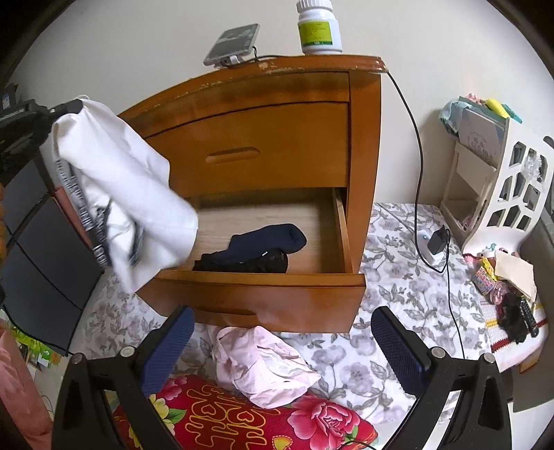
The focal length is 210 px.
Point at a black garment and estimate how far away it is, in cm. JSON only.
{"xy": [249, 245], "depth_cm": 38.7}
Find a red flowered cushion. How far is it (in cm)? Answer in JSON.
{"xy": [203, 416], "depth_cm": 20.4}
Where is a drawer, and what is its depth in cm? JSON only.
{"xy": [297, 144], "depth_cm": 30.4}
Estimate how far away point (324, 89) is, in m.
0.232
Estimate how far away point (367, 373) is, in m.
0.355
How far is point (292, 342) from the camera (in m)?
0.427
